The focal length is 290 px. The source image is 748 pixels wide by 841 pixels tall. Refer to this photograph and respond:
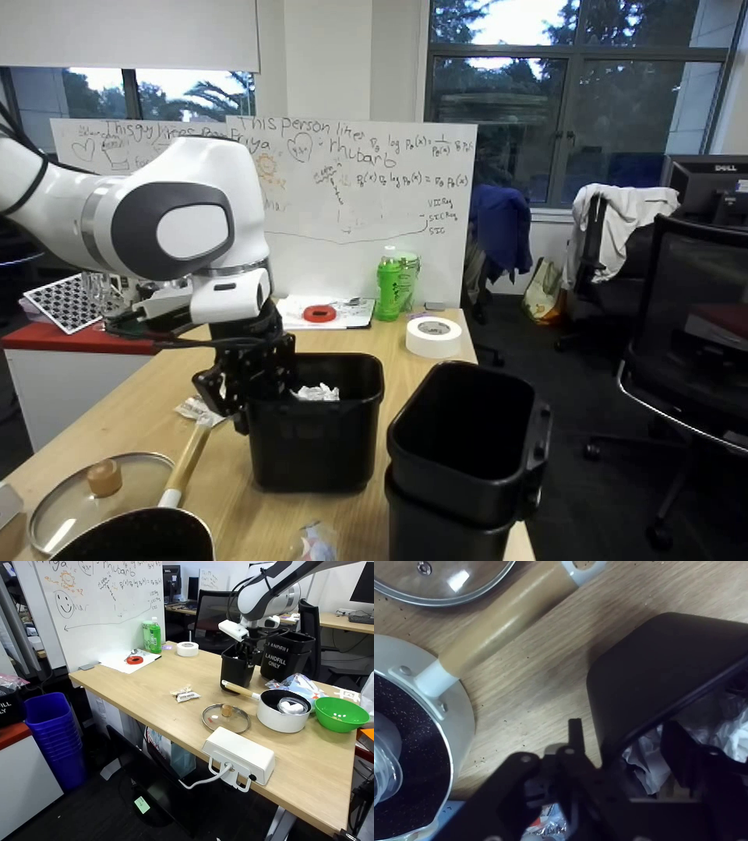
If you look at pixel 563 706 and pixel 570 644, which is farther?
pixel 563 706

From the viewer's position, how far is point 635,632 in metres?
0.245

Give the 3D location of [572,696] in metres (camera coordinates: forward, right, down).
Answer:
(0.289, 0.011, -0.005)

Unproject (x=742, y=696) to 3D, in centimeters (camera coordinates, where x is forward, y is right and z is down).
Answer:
(18.7, 12.2, -0.3)

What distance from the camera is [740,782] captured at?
3.71 inches

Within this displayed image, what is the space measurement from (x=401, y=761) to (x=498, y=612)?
0.686 ft

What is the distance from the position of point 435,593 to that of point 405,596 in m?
0.023

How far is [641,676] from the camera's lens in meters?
0.153

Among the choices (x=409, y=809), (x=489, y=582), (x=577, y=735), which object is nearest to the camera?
(x=577, y=735)

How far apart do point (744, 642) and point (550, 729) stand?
0.217 meters

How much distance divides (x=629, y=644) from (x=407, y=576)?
185 millimetres

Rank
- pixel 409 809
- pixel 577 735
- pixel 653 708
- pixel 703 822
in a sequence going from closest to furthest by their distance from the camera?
pixel 703 822 < pixel 653 708 < pixel 577 735 < pixel 409 809

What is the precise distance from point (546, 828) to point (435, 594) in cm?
23.3

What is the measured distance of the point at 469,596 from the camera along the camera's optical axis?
24.0 centimetres

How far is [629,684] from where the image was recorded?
0.156 m

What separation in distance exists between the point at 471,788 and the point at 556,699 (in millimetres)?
145

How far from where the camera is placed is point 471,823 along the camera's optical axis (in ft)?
0.277

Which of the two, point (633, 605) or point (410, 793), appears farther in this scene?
point (410, 793)

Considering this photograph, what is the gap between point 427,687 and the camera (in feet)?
0.655

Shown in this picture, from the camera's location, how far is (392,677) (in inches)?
7.59

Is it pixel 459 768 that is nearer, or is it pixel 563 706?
pixel 459 768

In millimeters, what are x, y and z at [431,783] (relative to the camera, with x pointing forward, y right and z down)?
(297, -132, 84)

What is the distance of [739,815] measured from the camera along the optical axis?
77 mm
